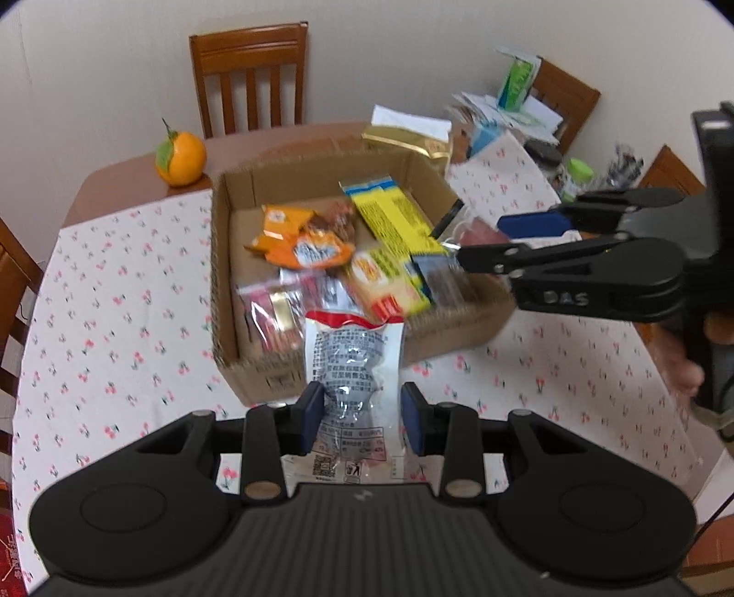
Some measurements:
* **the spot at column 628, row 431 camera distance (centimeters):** 28.2
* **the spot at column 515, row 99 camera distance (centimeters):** 100.6
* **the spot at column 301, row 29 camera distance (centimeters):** 81.2
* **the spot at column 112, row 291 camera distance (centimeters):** 32.2
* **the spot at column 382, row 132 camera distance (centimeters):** 45.7
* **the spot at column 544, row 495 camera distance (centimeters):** 5.2
